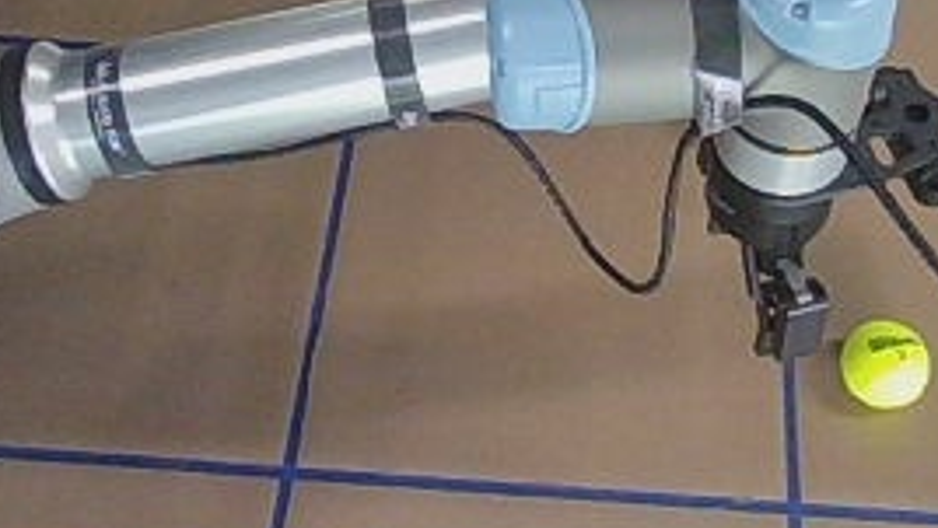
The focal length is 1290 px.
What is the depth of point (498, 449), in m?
1.033
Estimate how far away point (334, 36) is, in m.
0.724
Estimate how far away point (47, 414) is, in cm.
104.9
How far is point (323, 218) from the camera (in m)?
1.154
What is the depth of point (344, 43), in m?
0.723
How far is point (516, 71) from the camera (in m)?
0.601
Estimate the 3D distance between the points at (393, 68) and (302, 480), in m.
0.443
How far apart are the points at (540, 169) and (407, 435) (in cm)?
27.4
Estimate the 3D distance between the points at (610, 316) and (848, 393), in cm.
20.5
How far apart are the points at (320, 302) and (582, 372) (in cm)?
23.3
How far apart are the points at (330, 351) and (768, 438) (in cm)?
36.6
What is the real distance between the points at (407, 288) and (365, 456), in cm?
15.1
